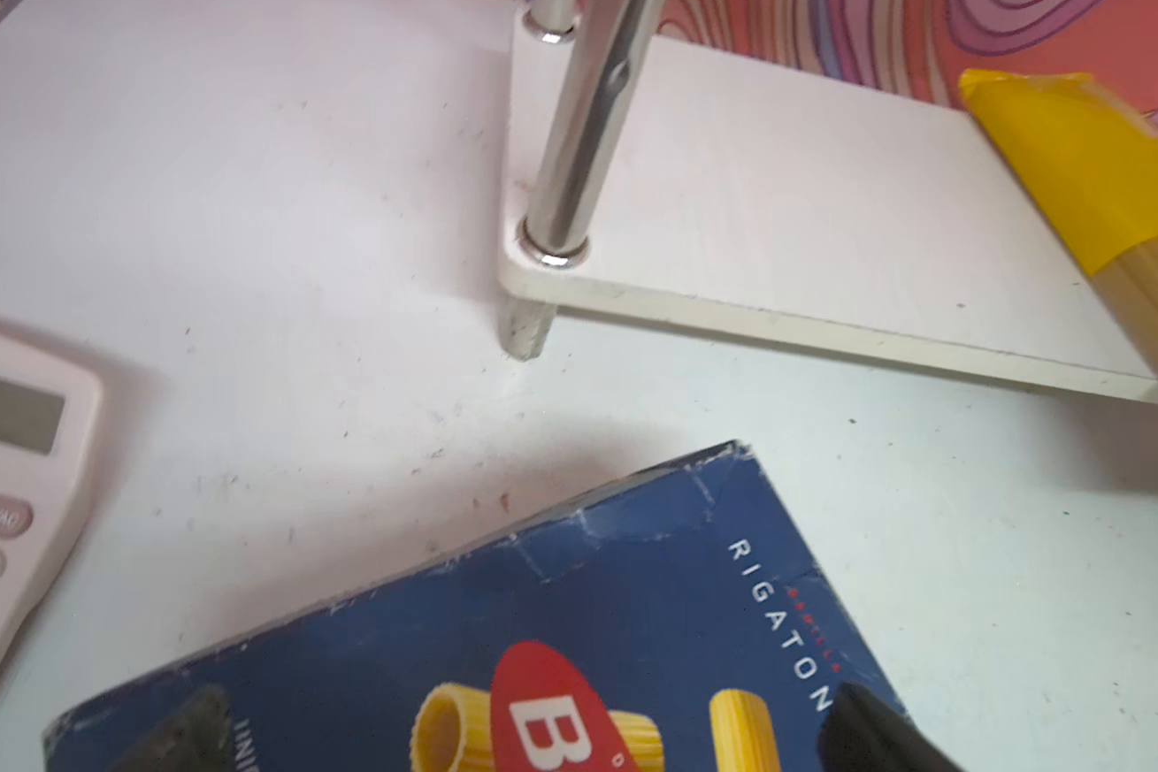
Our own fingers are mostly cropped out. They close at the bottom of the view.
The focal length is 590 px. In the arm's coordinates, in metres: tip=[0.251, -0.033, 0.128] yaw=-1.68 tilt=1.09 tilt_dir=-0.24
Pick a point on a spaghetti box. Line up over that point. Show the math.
Spaghetti box: at (526, 737)
Going straight down, the gripper lands at: (464, 761)
Error right in the picture ~ 0.015 m
Error up in the picture ~ 0.005 m
Picture right, in the arm's axes = (cos(yaw), sin(yaw)) = (cos(-1.68), sin(-1.68)) = (-0.109, -0.994)
Picture up, in the arm's axes = (-sin(yaw), cos(yaw)) = (0.994, -0.109)
Move = error right * picture right + error up * picture up = 0.015 * (-0.109, -0.994) + 0.005 * (0.994, -0.109) = (0.003, -0.015) m
Goal = tip + move = (0.251, -0.033) + (0.003, -0.015) = (0.254, -0.048) m
Distance to move = sqrt(0.003**2 + (-0.015)**2) = 0.015 m
Already lined up (within 0.02 m)? 0.015 < 0.02, so yes
